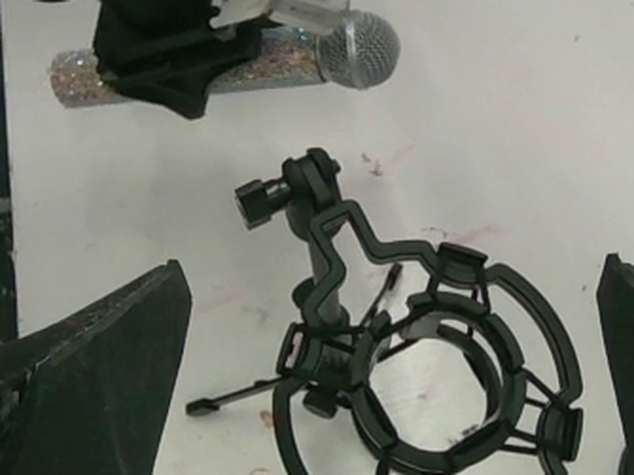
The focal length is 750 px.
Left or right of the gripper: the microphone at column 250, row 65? left
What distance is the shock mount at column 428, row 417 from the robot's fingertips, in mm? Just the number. 396
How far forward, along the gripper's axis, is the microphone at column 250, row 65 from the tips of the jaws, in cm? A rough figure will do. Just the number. 27
